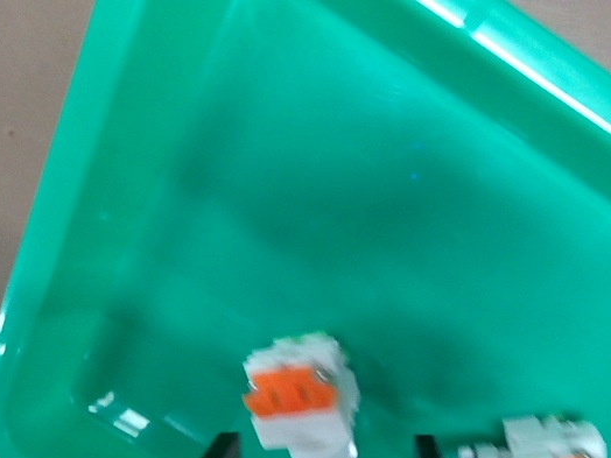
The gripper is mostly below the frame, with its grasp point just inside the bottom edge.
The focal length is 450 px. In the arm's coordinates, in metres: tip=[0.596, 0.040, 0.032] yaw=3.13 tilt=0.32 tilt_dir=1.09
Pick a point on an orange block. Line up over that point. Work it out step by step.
Orange block: at (289, 389)
Where the gripper would land: (330, 439)
Error right in the image ≈ -0.015 m
Error up in the image ≈ 0.020 m
Image right, in the arm's axes = (cos(yaw), sin(yaw)) = (cos(3.13), sin(3.13)) = (-1.000, 0.012)
Image up, in the arm's axes = (-sin(yaw), cos(yaw)) = (-0.012, -1.000)
Move = error right × image right + error up × image up = -0.015 × (-1.000, 0.012) + 0.020 × (-0.012, -1.000) = (0.015, -0.020) m
New position = tip + move = (0.596, 0.040) + (0.015, -0.020) = (0.611, 0.020) m
Length of the move = √(0.015² + (-0.020)²) = 0.025 m
Lined up already (within 0.02 m)? 0.025 ≥ 0.02, so no
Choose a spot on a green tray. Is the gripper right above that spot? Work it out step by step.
Green tray: at (412, 180)
Where the gripper would land: (330, 439)
Error right in the image ≈ 0.027 m
Error up in the image ≈ 0.092 m
Image right, in the arm's axes = (cos(yaw), sin(yaw)) = (cos(3.13), sin(3.13)) = (-1.000, 0.012)
Image up, in the arm's axes = (-sin(yaw), cos(yaw)) = (-0.012, -1.000)
Move = error right × image right + error up × image up = 0.027 × (-1.000, 0.012) + 0.092 × (-0.012, -1.000) = (-0.028, -0.092) m
New position = tip + move = (0.596, 0.040) + (-0.028, -0.092) = (0.568, -0.052) m
Length of the move = √((-0.028)² + (-0.092)²) = 0.096 m
Lined up (within 0.02 m)? 0.096 ≥ 0.02, so no
